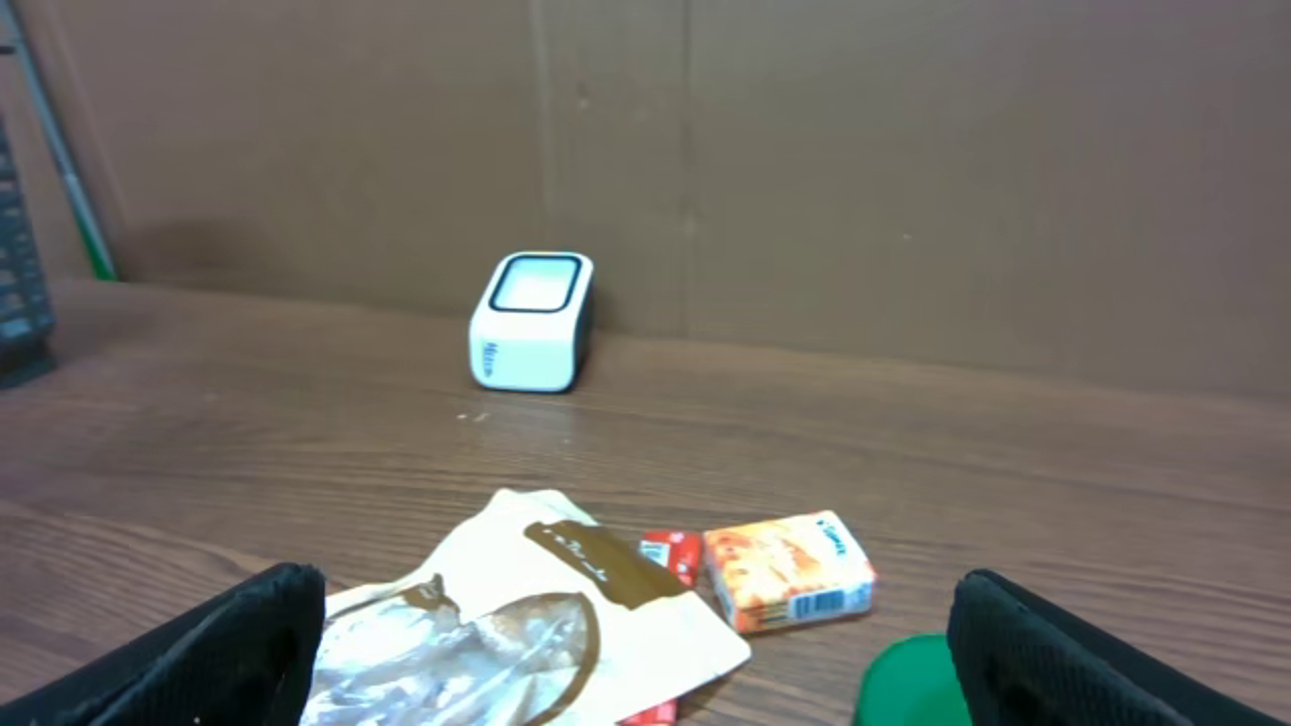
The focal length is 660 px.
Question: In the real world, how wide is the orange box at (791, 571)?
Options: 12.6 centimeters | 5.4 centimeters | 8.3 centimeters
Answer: 5.4 centimeters

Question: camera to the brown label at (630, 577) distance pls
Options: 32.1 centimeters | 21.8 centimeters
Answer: 32.1 centimeters

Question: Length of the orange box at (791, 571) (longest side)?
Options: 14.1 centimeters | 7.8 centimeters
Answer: 7.8 centimeters

